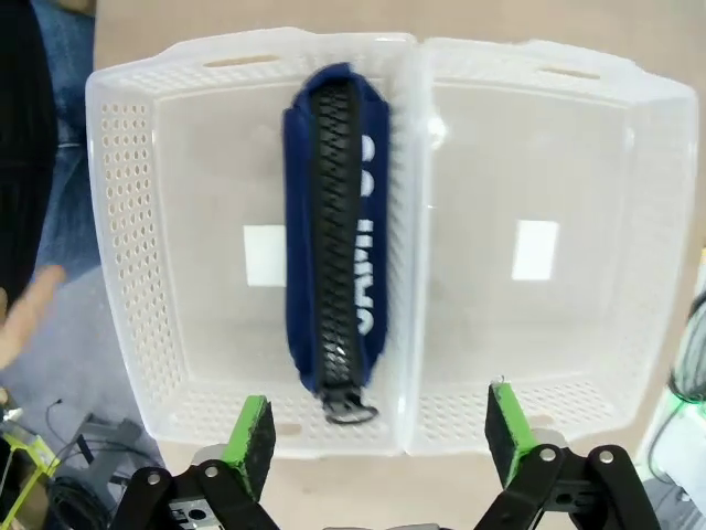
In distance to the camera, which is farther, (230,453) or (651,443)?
(651,443)

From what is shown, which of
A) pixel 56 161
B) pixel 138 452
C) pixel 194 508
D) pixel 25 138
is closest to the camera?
pixel 194 508

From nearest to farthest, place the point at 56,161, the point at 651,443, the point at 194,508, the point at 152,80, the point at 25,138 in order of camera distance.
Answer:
the point at 194,508 < the point at 152,80 < the point at 25,138 < the point at 56,161 < the point at 651,443

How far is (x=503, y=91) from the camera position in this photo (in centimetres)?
26.5

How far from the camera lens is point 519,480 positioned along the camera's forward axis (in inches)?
3.24

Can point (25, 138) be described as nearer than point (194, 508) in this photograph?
No

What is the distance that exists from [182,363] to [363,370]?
0.602 ft

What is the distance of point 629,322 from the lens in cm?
28.9

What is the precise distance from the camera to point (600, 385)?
32.5 centimetres

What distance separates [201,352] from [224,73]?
234 mm

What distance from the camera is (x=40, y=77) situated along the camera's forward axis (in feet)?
0.840

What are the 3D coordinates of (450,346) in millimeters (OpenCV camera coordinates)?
(85, 65, 333)

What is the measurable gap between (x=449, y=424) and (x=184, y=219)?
0.889 ft

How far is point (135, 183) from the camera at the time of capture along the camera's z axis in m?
0.257

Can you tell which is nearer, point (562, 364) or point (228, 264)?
point (228, 264)

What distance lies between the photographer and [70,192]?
0.343 metres

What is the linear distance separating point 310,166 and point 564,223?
0.217 meters

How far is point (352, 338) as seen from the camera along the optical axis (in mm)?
236

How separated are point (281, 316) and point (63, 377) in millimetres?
1730

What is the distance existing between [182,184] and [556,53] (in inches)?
11.02

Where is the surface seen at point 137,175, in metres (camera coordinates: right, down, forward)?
(-0.157, -0.070, 0.258)

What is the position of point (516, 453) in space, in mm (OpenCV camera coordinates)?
(46, 51, 96)

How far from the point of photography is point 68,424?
60.00 inches
